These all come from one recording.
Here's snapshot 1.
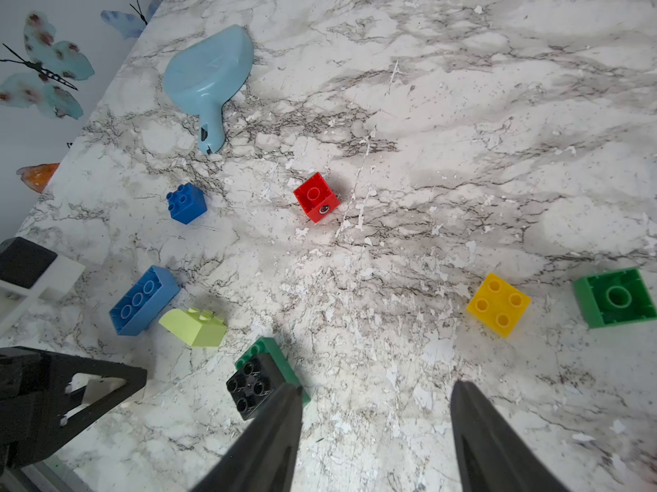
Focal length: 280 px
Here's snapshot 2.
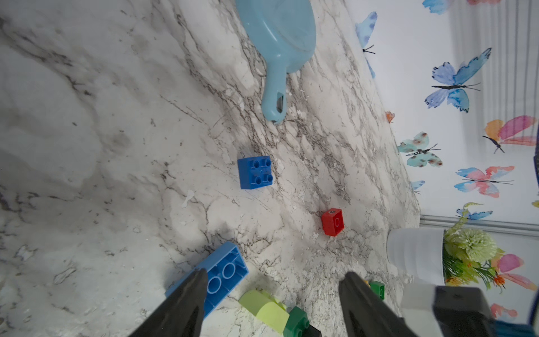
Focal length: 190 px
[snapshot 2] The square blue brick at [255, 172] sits 5 inches from the gripper's fingertips.
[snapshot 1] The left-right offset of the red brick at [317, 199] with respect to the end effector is 2 inches left.
